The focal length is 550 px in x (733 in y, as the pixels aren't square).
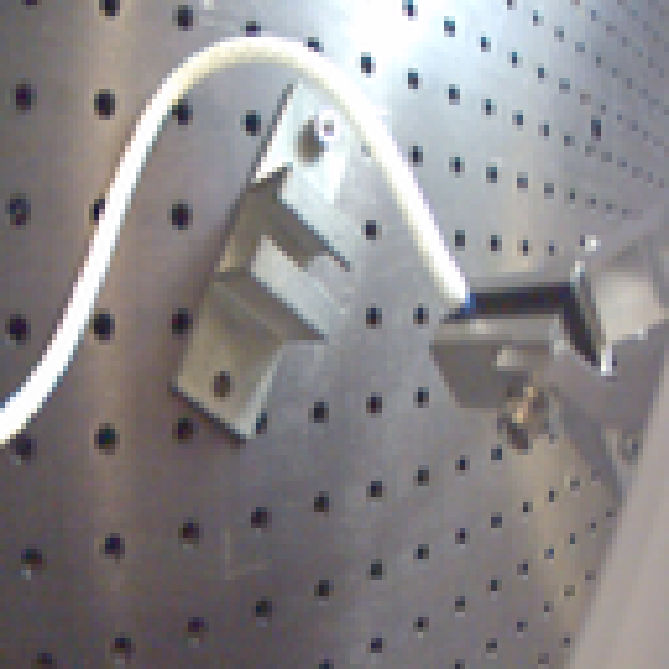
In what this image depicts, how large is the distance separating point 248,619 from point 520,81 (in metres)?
0.23

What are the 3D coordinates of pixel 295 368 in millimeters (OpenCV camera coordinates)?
(-15, 8, 184)

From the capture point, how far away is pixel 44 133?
13.5cm

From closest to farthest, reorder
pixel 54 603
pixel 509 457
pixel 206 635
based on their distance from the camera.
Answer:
pixel 54 603 → pixel 206 635 → pixel 509 457

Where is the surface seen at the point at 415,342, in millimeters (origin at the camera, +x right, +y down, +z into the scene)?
(30, 1, 216)

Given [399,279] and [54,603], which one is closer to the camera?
[54,603]

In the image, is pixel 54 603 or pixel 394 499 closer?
pixel 54 603

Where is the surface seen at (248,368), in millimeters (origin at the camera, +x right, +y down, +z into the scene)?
(-28, 7, 170)

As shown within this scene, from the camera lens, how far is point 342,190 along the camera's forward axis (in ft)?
0.64

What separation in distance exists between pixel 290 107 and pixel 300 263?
0.131 feet

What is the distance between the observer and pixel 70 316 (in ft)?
0.45

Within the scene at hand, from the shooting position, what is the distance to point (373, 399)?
0.21 meters

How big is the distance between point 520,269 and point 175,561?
0.613ft

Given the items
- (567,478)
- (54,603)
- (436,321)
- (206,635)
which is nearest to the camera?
(54,603)

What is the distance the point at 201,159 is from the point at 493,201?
0.14 meters

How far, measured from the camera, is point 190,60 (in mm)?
149

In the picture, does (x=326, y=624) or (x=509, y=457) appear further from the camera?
(x=509, y=457)

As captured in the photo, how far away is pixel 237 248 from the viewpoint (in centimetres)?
16.6

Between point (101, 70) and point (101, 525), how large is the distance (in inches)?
3.93

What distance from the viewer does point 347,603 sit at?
0.20 metres

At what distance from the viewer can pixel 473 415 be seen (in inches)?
9.31

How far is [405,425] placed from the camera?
21.3 cm

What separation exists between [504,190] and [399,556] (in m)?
0.14
